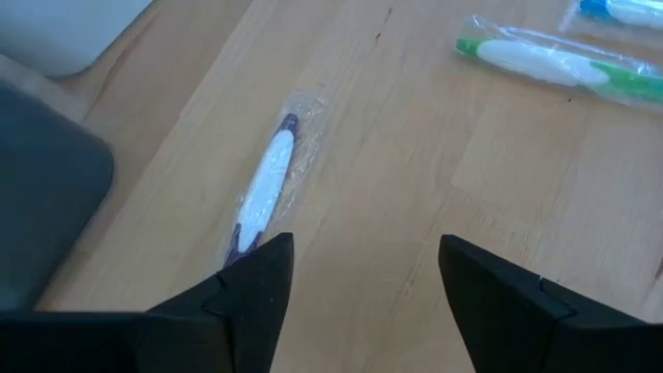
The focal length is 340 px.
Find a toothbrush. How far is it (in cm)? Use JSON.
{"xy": [551, 65], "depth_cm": 16.8}
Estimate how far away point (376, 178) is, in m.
0.163
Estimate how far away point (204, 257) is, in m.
0.159
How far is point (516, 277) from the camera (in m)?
0.075
